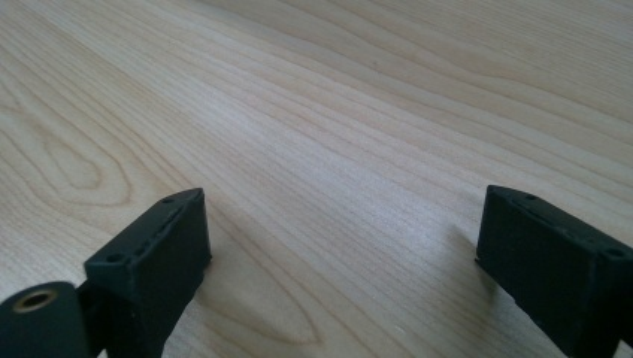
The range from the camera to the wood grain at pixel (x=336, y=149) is 11.8 cm.
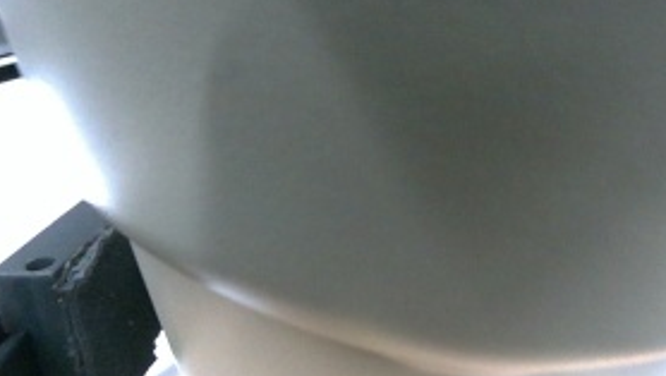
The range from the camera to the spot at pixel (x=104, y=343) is 7.7 cm.
